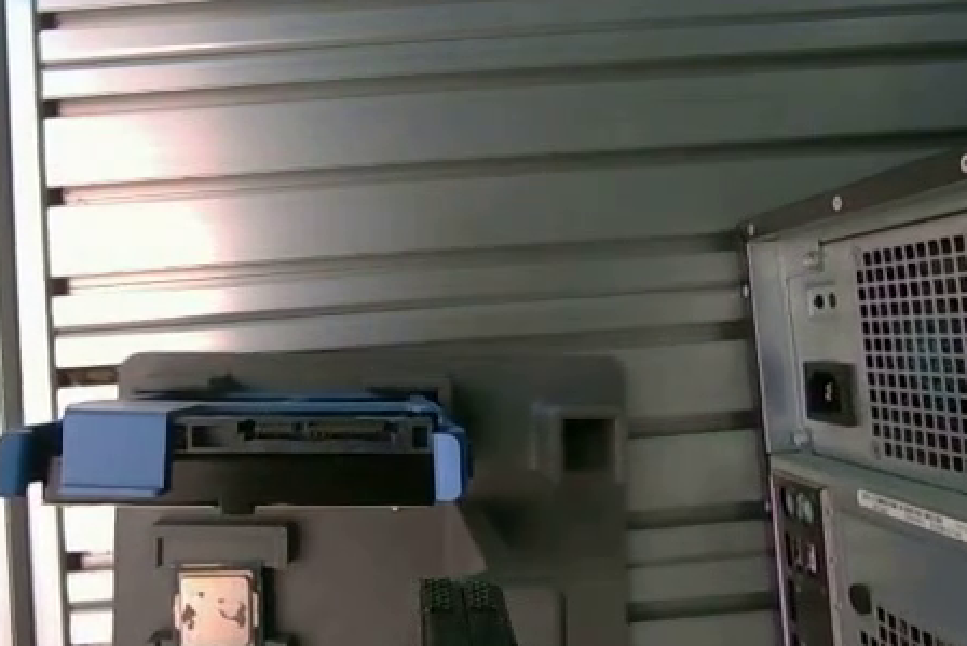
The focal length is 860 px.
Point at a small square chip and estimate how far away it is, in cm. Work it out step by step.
Position in the image: (219, 599)
Opposite edges: (173, 610), (257, 610)
Apparent span = 257 - 173 = 84 px
True span: about 3.4 cm
Depth = focal length * true span / apparent span = 860 * 3.4 / 84 = 34.8 cm
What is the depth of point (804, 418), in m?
0.36
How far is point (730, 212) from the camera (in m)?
0.38
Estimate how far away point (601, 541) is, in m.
0.37
